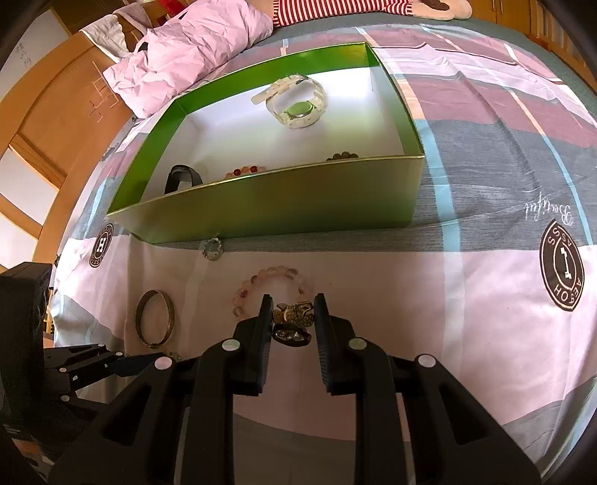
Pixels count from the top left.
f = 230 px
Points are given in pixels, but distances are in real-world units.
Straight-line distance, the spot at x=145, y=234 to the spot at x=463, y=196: 31 cm.
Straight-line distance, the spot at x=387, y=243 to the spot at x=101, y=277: 38 cm.
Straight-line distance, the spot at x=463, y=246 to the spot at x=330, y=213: 10 cm.
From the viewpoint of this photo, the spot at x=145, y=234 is 21 cm away.
